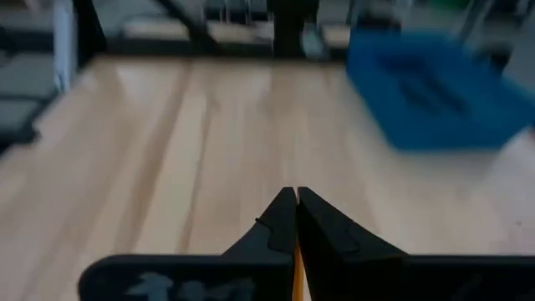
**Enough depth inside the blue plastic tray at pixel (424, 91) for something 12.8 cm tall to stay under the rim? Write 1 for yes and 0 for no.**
0

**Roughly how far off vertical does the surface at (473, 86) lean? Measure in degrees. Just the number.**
11

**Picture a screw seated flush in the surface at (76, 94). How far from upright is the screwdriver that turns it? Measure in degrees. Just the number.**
0

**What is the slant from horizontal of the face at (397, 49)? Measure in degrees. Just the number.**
85

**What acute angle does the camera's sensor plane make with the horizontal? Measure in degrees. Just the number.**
46

